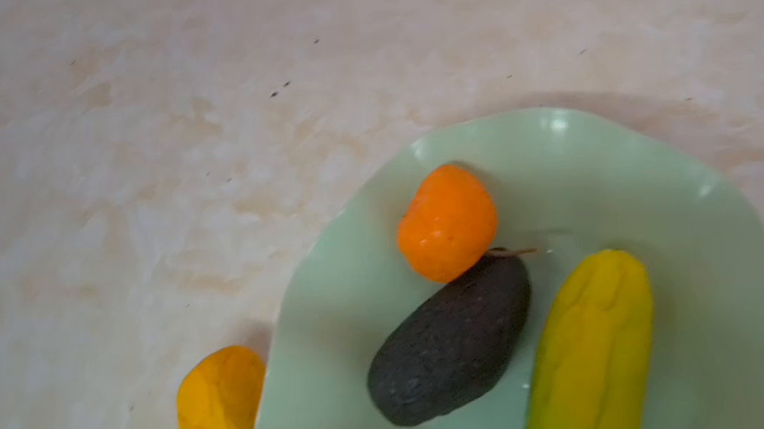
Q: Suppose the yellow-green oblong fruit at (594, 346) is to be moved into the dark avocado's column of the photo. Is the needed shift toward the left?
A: yes
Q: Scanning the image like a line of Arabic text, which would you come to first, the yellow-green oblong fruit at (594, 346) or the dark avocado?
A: the yellow-green oblong fruit
